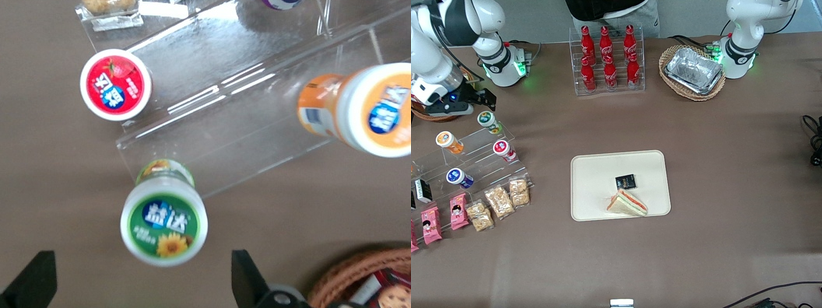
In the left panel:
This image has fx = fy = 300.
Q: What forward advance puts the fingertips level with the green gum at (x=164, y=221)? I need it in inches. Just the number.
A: 1.2
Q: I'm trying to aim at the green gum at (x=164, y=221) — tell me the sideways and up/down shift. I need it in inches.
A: right by 0.3 / up by 0.2
